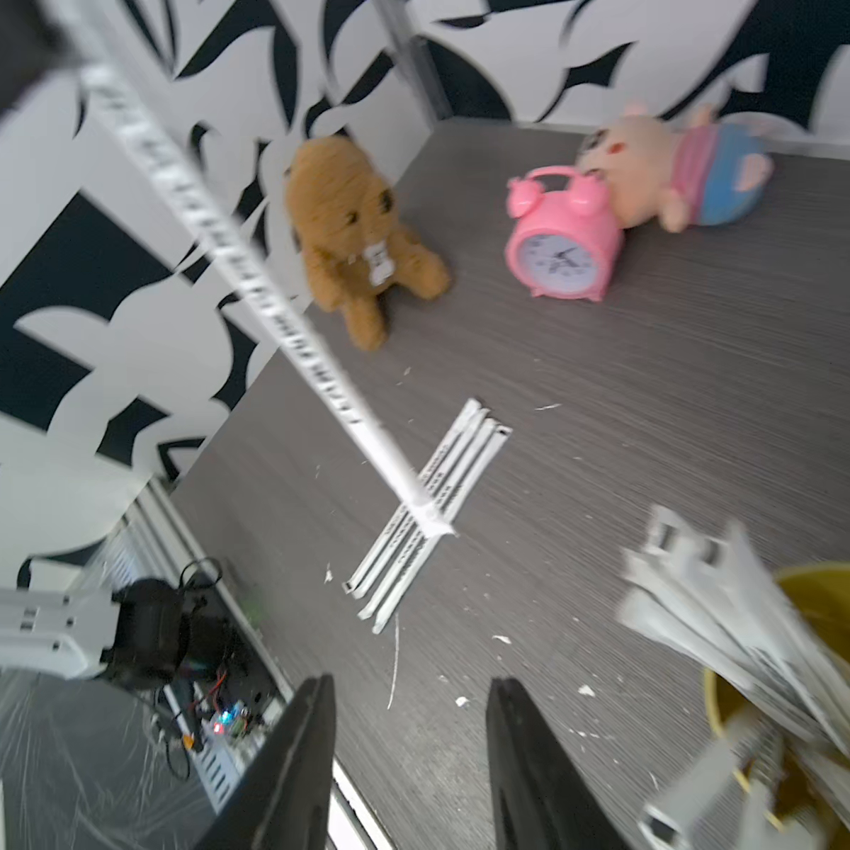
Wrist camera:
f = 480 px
Question: Which way should the camera turn, right or left, for the pink alarm clock to still be visible after whatever is at the centre of the current view has left the frame?
Answer: right

Question: Placing a thin print of this photo face up on a lightbox and looking down, which side would the pink alarm clock appear on: left or right?
Answer: right

